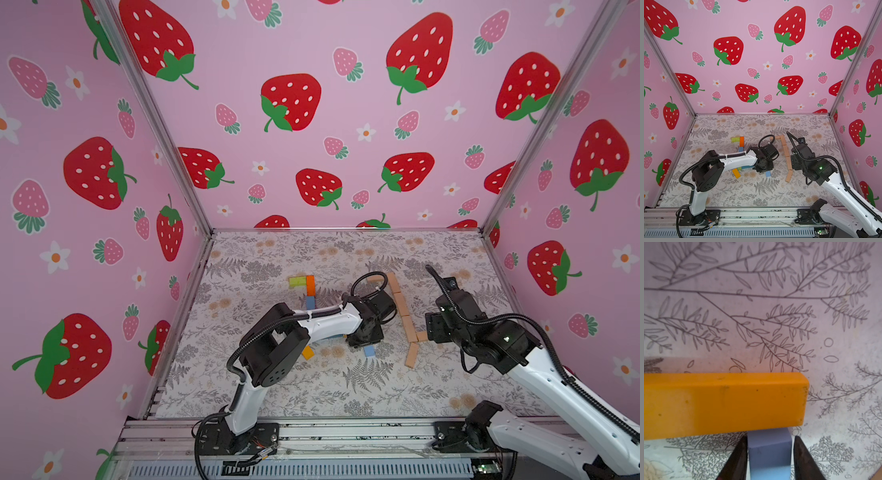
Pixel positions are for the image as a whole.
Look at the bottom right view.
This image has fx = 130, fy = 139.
**Question:** From the wrist camera, does the yellow-orange block near 713,404 show up left or right of the gripper? Format: JSON
**Answer:** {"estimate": "left"}

